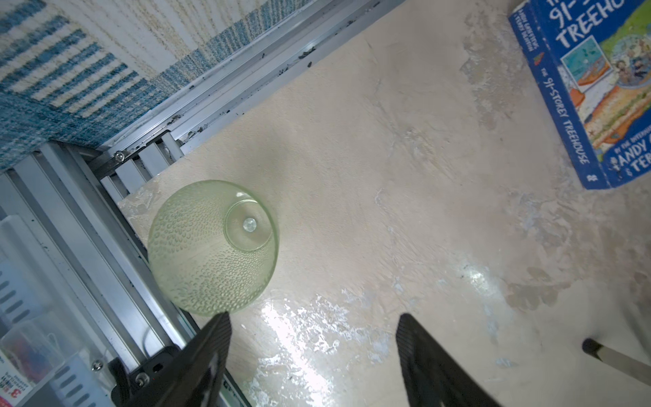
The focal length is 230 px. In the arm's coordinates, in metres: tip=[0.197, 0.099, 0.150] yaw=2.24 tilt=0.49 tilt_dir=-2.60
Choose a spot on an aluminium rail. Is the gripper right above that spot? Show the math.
Aluminium rail: at (105, 226)
Spot straight below the gripper: (301, 252)
Offset right in the picture ~ -0.197 m
Offset up in the picture ~ 0.027 m
Picture right, in the arm's axes = (cos(yaw), sin(yaw)) = (cos(2.24), sin(2.24)) = (-0.620, 0.784)
Picture up, in the arm's axes = (-sin(yaw), cos(yaw)) = (-0.784, -0.620)
Move = offset right * picture right + offset up * picture up = -0.197 * (-0.620, 0.784) + 0.027 * (-0.784, -0.620) = (0.101, -0.171) m
Target = tip + move = (0.197, 0.099) + (0.101, -0.171) = (0.298, -0.072) m
Distance to move = sqrt(0.101**2 + (-0.171)**2) = 0.199 m
Lined up (within 0.02 m)? 0.199 >= 0.02, so no
